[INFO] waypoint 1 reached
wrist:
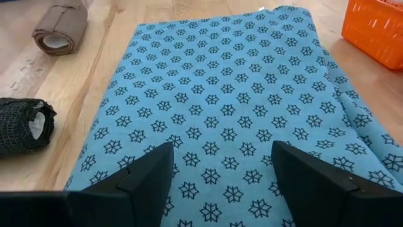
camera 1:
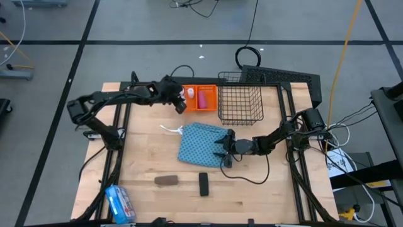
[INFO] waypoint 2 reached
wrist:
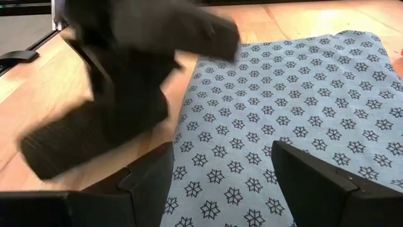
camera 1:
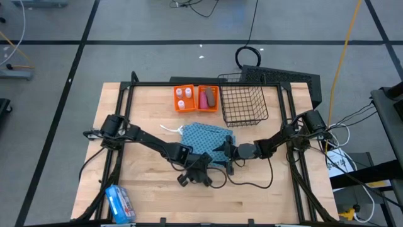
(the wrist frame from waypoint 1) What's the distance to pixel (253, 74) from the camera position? 14.5cm
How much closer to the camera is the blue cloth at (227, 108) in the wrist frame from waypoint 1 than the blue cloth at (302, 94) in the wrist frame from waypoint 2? 2.5cm
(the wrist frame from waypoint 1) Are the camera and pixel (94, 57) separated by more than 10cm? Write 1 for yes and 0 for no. 1
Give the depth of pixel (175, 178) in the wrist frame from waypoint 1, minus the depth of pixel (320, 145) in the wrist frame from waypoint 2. -2.7cm
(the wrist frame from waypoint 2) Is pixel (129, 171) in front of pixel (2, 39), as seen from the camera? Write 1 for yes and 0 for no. 1
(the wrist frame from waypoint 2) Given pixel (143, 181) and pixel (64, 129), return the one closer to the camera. pixel (143, 181)
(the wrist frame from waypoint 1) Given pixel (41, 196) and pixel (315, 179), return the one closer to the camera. pixel (41, 196)
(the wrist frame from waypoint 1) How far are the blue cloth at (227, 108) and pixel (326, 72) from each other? 7.4cm
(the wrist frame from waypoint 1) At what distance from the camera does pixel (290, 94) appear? 13.2cm
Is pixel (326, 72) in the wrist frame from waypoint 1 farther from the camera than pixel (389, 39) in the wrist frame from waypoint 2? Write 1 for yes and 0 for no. 0
